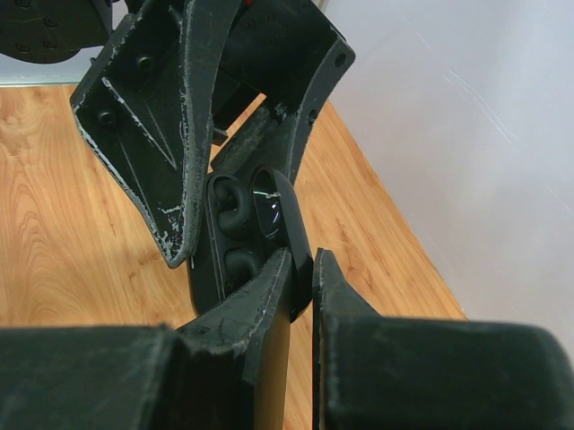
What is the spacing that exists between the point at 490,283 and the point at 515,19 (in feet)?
1.175

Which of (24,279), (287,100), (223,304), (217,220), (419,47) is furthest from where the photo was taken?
(419,47)

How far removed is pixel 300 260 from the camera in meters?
0.128

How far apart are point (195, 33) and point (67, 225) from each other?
1.443 ft

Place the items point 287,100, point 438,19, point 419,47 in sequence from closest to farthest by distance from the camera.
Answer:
point 287,100, point 438,19, point 419,47

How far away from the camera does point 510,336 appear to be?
3.2cm

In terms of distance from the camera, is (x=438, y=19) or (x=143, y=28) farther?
(x=438, y=19)

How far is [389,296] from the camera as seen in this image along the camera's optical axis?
57.7 centimetres

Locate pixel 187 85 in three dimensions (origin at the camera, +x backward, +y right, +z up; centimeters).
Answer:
(-13.5, -3.4, 4.5)

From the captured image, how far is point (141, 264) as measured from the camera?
494mm

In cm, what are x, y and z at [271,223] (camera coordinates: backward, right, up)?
(-14.6, -0.6, -0.3)

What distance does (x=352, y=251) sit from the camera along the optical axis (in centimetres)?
60.3

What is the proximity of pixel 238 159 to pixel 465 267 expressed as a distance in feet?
1.663

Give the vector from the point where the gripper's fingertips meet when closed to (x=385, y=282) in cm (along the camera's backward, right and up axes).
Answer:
(-43.9, 14.8, -8.8)

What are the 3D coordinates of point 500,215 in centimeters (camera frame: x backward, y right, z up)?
(-51.6, 29.8, -0.1)

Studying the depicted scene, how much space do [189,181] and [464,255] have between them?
544 millimetres

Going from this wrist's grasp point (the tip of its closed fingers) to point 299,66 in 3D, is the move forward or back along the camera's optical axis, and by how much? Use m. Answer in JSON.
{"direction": "forward", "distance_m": 0.041}

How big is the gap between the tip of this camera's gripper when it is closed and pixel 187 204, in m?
0.046

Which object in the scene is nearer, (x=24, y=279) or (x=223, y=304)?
(x=223, y=304)

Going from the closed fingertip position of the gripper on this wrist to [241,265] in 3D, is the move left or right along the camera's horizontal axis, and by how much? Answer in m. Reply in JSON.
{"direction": "left", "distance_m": 0.021}

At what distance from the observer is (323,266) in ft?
0.391

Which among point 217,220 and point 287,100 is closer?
point 217,220

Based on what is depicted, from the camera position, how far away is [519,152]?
0.475 metres

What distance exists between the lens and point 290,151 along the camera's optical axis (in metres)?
0.187

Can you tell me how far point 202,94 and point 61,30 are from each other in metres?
0.127

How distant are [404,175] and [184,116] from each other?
57.2cm

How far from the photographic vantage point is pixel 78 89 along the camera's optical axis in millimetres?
164
